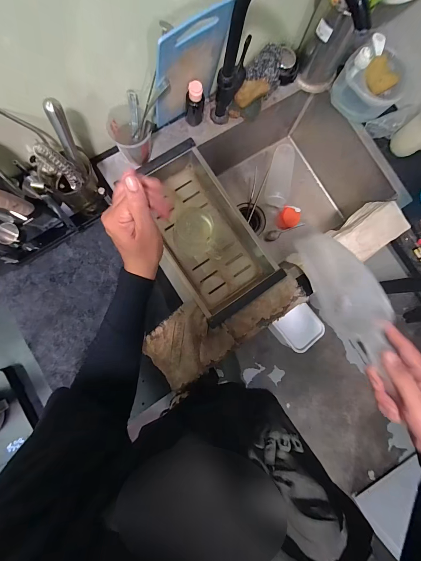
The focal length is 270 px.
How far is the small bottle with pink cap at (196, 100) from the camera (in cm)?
56.9
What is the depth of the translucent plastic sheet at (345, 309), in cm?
38.7
